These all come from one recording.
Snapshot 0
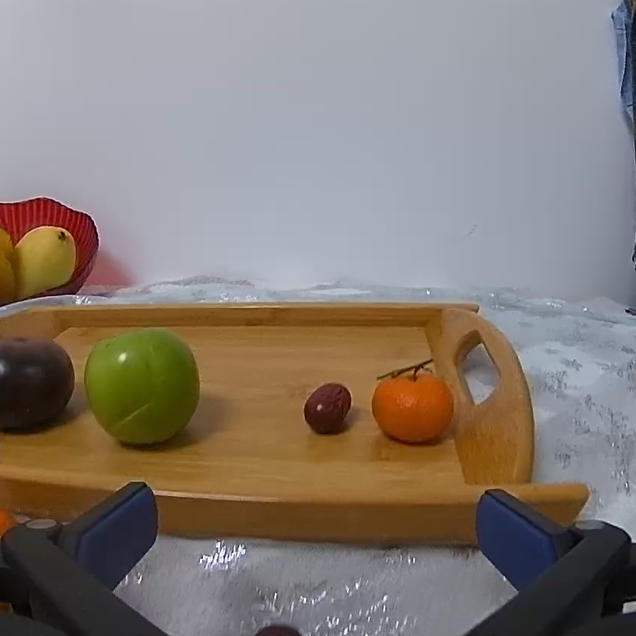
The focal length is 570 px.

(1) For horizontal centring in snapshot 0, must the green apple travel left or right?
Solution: right
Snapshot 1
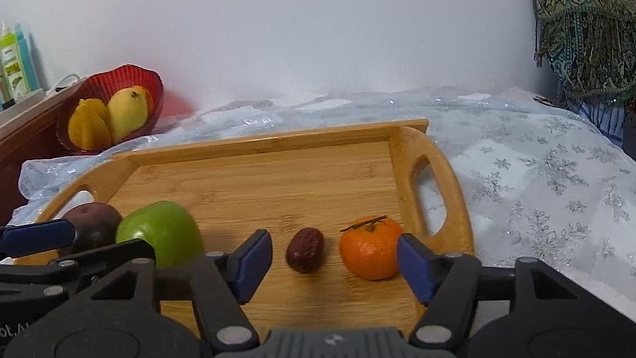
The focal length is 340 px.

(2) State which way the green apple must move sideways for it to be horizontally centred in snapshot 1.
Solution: right
